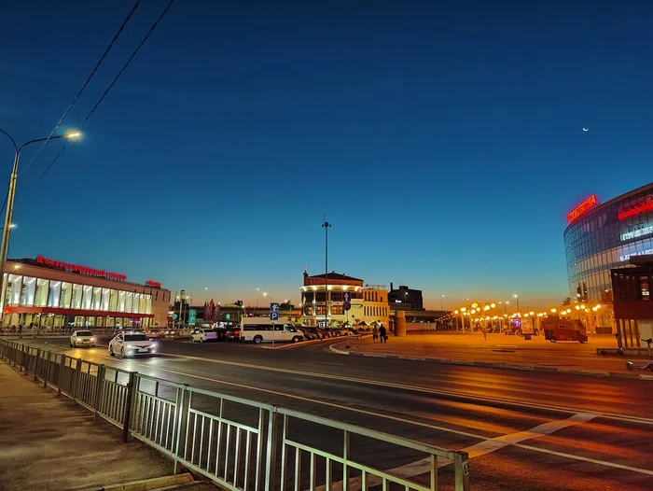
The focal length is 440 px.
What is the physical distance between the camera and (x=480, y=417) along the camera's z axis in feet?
31.9

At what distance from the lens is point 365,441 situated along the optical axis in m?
7.84

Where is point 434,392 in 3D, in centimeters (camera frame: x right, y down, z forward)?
(331, 451, 1337)

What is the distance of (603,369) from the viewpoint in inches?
784

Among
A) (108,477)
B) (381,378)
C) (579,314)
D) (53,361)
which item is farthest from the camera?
(579,314)

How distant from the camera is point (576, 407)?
11070 mm

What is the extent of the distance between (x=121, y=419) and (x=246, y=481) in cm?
403

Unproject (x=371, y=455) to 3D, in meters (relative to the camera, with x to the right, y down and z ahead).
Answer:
(0.72, 3.33, 6.93)

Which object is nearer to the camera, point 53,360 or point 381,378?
point 53,360

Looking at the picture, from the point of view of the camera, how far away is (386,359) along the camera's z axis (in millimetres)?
26781

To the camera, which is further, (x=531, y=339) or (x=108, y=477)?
(x=531, y=339)

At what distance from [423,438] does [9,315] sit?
299ft

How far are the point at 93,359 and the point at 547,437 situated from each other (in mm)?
23727

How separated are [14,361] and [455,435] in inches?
764

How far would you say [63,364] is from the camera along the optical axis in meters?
11.5

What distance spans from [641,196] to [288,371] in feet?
222

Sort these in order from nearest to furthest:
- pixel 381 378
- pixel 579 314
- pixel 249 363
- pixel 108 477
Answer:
pixel 108 477 → pixel 381 378 → pixel 249 363 → pixel 579 314

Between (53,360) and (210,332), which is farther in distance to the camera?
(210,332)

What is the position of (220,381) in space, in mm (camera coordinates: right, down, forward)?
(-3737, 4791, 15375)

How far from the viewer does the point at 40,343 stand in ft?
134

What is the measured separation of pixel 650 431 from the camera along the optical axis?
8.42m

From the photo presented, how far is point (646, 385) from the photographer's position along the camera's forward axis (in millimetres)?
15266

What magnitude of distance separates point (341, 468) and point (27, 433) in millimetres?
5525
